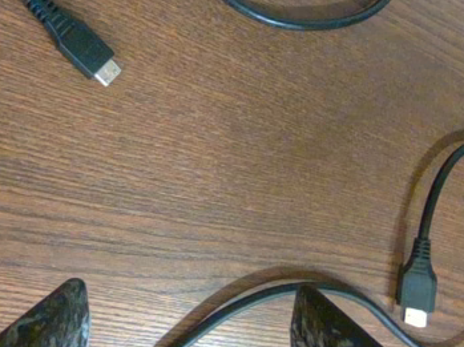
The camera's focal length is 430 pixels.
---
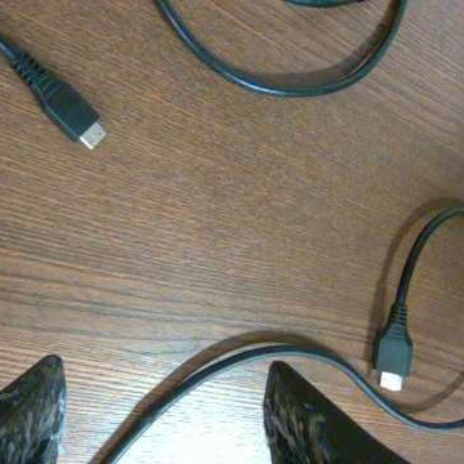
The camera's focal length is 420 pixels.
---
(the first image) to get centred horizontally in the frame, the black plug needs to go left.
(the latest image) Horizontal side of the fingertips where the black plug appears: right
